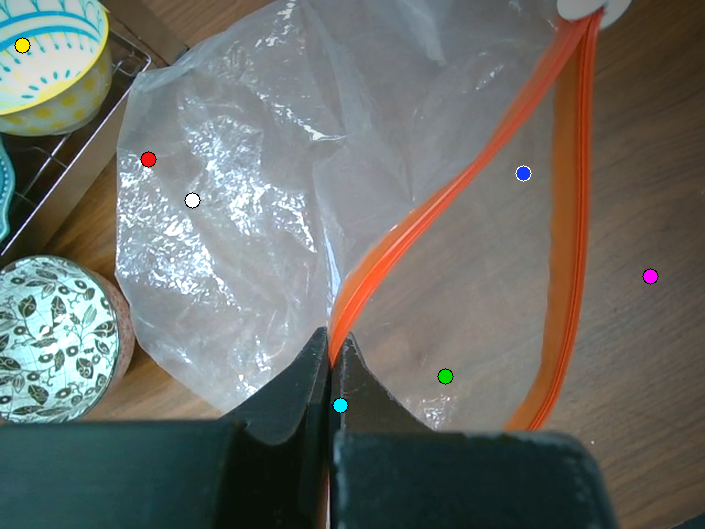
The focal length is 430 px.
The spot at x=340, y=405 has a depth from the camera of 84 mm.
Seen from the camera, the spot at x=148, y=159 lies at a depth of 321 mm.
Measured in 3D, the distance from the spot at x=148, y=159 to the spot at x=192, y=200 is 47 mm.
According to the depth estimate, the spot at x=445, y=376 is 301 mm from the camera.
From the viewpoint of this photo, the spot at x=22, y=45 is 304 mm away.
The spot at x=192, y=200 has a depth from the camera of 318 mm.
